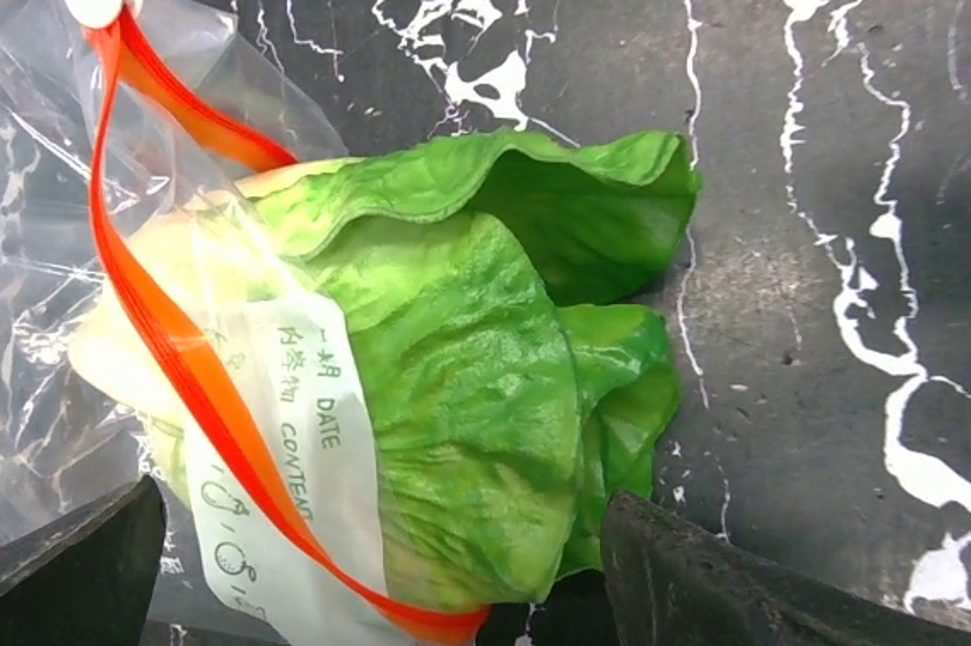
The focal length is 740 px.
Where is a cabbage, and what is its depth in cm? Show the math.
Location: (477, 238)
Edge pixels: (403, 152), (491, 602)
Size in pixels = √((491 − 403)² + (602 − 152)²) = 459 px
Physical size ≈ 10.0 cm
Distance = focal length × physical size / size in pixels = 740 × 10.0 / 459 = 16.1 cm
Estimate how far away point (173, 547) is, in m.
0.194
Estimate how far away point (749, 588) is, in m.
0.093
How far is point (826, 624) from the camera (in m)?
0.080
